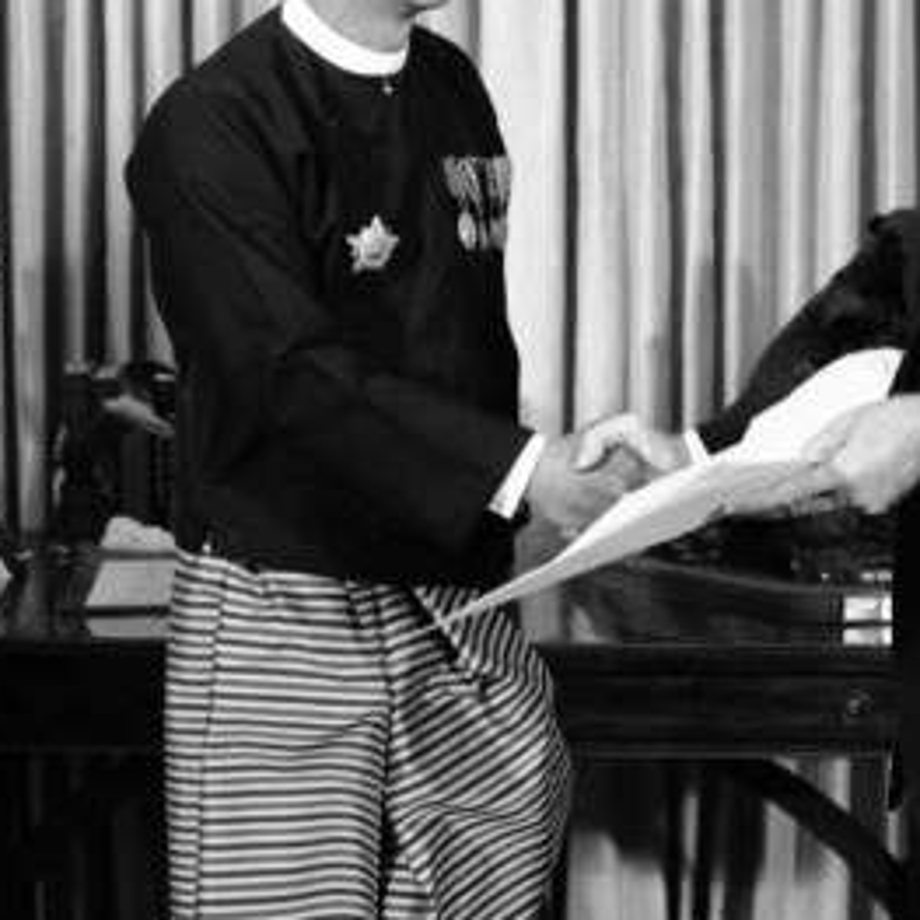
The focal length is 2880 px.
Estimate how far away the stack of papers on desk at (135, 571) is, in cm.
346.5
